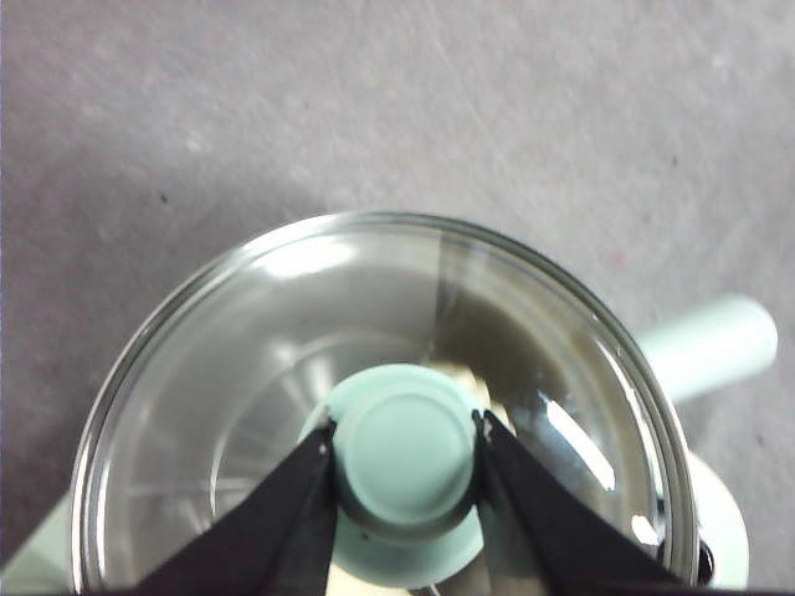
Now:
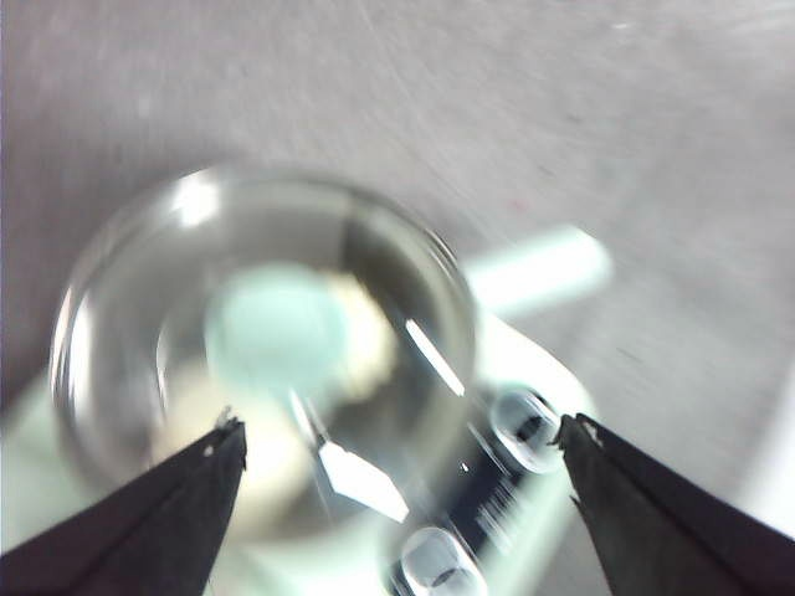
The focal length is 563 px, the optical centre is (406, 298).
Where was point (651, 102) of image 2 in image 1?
[759, 143]
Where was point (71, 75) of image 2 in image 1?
[114, 105]
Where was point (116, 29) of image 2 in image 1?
[165, 56]
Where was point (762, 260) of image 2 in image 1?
out of view
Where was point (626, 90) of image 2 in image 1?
[731, 129]
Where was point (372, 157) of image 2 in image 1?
[448, 200]
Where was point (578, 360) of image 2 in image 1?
[697, 446]
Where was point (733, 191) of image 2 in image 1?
out of view
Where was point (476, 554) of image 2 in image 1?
out of view
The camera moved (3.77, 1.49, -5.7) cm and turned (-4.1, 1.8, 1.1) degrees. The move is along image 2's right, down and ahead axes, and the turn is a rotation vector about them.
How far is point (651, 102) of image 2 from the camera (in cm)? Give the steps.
Same point in image 1: (759, 143)
Lens distortion: small
Without the rotation = (759, 143) rotated by (4.1, -1.8, -1.1) degrees = (739, 95)
Shift in x = 739 - 651 = 88 px
Pixels from centre = 739 - 406 = 333 px
Depth = (focal length · move right - pixels from centre · move ahead) / shift = (563 · 3.77 - 333 · (-5.7)) / 88 = (2122.51 - (-1898.1)) / 88 = 4020.61 / 88 = 45.7 cm
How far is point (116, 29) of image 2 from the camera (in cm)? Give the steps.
Same point in image 1: (165, 56)
Lens distortion: small
Without the rotation = (165, 56) rotated by (4.1, -1.8, -1.1) degrees = (130, 8)
Shift in y = 8 - 29 = -21 px
Pixels from centre = 8 - 298 = -290 px
Depth = (focal length · move down - pixels from centre · move ahead) / shift = (563 · 1.49 - (-290) · (-5.7)) / (-21) = (838.87 - 1653) / (-21) = -814.13 / (-21) = 38.8 cm
